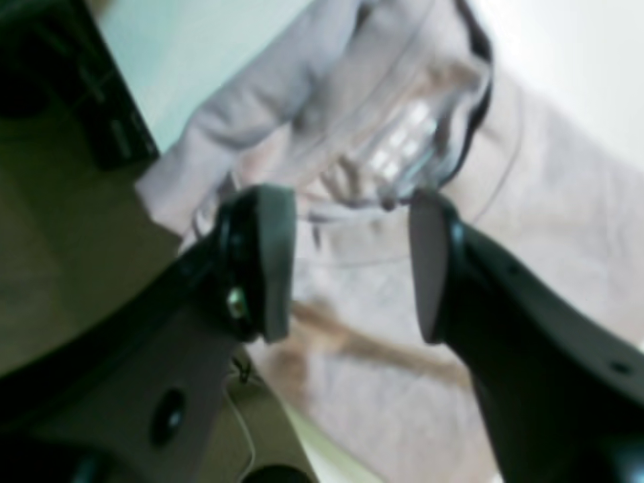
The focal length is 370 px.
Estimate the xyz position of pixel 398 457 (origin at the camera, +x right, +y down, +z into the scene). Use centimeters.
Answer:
(4.3, 12.0, 20.0)

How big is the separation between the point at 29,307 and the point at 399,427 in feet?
3.51

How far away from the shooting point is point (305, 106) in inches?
7.28

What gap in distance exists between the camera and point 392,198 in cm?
18.5

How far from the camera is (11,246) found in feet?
3.10

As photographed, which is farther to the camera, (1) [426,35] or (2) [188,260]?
(1) [426,35]

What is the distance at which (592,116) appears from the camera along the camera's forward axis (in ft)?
0.67

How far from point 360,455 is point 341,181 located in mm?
149

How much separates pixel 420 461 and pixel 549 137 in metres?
0.19

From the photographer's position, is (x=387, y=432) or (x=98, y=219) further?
(x=98, y=219)

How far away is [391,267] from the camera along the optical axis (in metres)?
0.19

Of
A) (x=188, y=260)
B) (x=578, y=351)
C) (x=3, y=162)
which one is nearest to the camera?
(x=578, y=351)

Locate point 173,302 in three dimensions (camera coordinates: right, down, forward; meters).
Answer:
(-0.028, 0.011, 0.071)

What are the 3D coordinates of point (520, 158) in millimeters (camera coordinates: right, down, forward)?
(105, -44, 186)

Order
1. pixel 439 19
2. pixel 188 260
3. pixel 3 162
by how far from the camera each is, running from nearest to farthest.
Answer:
pixel 188 260, pixel 439 19, pixel 3 162

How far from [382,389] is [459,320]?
125 mm

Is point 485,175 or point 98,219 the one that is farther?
point 98,219

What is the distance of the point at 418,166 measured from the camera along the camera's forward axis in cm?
18.4

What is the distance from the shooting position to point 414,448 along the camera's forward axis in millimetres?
199

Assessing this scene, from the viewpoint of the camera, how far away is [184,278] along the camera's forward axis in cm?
7.7

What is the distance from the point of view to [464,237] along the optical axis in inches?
3.26

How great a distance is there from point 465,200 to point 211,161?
128 millimetres
